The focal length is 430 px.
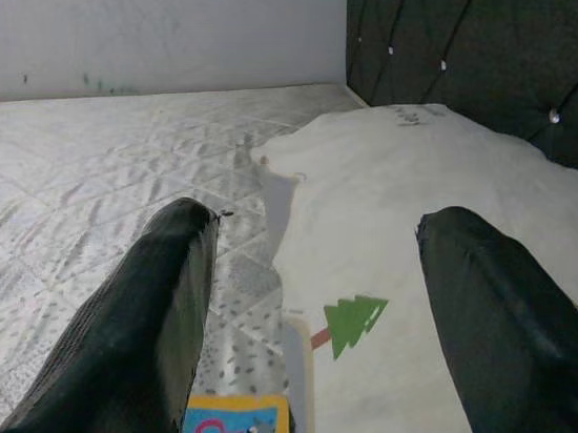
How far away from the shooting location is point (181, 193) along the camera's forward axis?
2.350 ft

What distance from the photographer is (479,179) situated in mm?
339

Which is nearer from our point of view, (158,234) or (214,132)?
(158,234)

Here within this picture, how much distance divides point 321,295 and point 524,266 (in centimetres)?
24.5

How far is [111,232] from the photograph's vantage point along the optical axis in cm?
61.1

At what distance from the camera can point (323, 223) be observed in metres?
0.372

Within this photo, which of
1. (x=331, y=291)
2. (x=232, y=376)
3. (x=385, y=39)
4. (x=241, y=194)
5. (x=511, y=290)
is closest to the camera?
(x=511, y=290)

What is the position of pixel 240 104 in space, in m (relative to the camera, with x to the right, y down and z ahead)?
(-0.141, -0.320, 1.207)

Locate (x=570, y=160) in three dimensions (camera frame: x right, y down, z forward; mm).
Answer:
(298, -60, 453)

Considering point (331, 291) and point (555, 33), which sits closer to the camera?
point (331, 291)

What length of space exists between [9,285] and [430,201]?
486 millimetres

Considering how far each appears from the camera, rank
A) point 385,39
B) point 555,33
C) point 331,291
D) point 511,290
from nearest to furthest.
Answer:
point 511,290 → point 331,291 → point 555,33 → point 385,39

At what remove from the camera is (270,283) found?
509 millimetres

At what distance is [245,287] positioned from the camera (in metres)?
0.502

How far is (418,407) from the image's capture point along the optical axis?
0.228m

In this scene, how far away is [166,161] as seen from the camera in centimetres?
84.5

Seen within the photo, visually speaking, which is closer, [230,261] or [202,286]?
[202,286]

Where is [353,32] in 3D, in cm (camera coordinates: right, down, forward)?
(18.6, -53.5, 122.0)

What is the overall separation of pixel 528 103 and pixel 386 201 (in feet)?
0.949

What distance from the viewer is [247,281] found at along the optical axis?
0.512 m

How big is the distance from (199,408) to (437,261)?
324 millimetres

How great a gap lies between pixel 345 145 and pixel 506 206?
0.655 feet

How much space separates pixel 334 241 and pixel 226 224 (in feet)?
1.022
